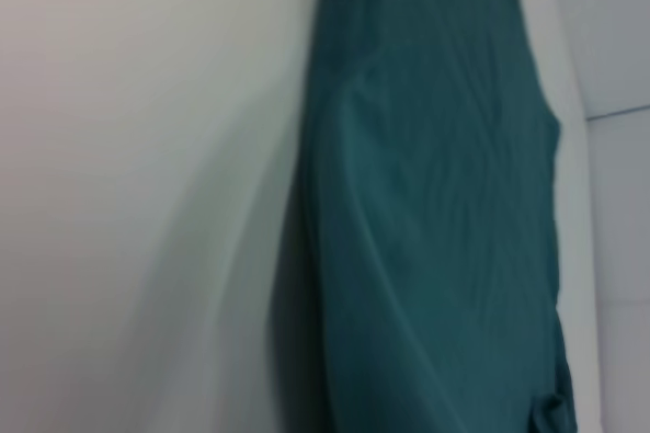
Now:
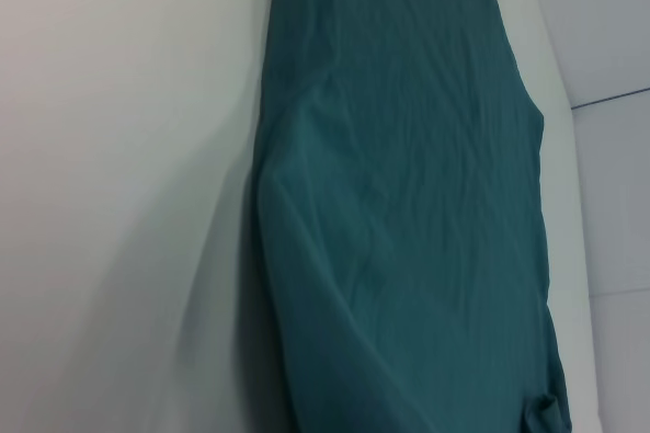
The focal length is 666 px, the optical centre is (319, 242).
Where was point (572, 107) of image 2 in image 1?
[588, 118]
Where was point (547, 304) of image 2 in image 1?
[557, 308]
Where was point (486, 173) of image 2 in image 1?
[505, 174]
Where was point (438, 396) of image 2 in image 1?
[456, 385]
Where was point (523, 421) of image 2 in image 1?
[531, 419]
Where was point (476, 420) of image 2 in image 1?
[489, 412]
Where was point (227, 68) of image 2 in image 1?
[280, 50]
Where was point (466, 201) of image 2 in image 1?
[487, 199]
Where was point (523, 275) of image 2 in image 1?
[536, 278]
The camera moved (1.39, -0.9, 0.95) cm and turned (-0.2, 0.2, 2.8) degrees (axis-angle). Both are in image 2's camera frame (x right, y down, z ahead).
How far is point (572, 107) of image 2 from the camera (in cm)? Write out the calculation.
Same point in image 1: (588, 118)
Lens distortion: small
Without the rotation = (588, 118) rotated by (0.2, -0.2, -2.8) degrees = (579, 103)
Shift in x = 579 − 572 = 7 px, too small to triangulate
Depth by eye ≈ 121.7 cm
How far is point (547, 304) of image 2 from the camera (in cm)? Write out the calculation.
Same point in image 1: (557, 308)
Lens distortion: small
Without the rotation = (557, 308) rotated by (0.2, -0.2, -2.8) degrees = (557, 294)
Shift in x = 557 − 547 = 10 px
Pixels from centre = 557 − 319 = 238 px
Depth = (focal length × move right − pixels from centre × move ahead) ÷ shift = (666 × 1.39 − 238 × 0.95) ÷ 10 = (925.74 − 226.1) ÷ 10 = 699.64 ÷ 10 = 70.0 cm
